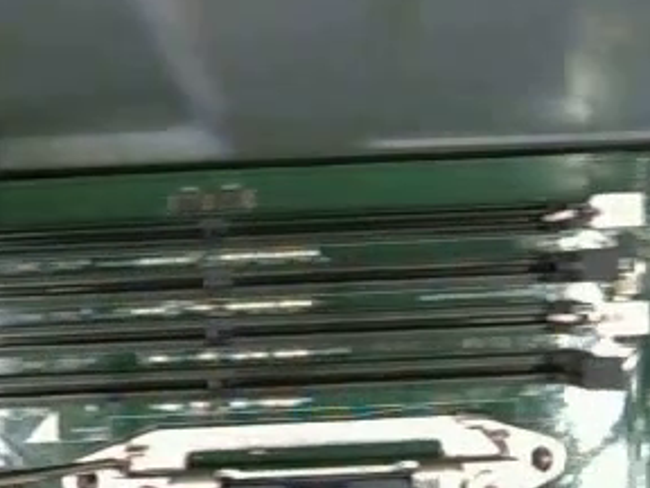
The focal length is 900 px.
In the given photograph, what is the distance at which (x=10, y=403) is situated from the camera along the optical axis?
0.18 metres

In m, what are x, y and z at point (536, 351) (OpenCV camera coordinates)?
(0.043, 0.022, 0.185)

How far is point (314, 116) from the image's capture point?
152mm

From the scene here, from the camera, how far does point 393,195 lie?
7.34 inches

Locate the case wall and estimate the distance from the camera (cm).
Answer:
[276,30], 10.2 cm

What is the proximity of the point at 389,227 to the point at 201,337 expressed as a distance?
0.04 meters

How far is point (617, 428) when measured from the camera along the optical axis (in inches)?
7.39

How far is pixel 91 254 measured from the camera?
0.600ft

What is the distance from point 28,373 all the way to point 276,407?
0.170ft

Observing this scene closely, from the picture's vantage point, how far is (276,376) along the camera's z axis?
0.18m

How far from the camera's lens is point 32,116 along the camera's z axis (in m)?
0.15

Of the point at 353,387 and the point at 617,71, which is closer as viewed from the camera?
the point at 617,71

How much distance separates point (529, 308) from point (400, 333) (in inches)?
1.05

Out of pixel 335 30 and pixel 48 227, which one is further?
pixel 48 227

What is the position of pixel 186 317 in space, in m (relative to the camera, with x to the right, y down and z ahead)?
(-0.029, 0.015, 0.183)

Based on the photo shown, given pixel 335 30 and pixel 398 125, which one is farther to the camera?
pixel 398 125

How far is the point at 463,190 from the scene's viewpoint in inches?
7.36

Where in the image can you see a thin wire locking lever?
(12, 475)

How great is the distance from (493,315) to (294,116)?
0.06 m
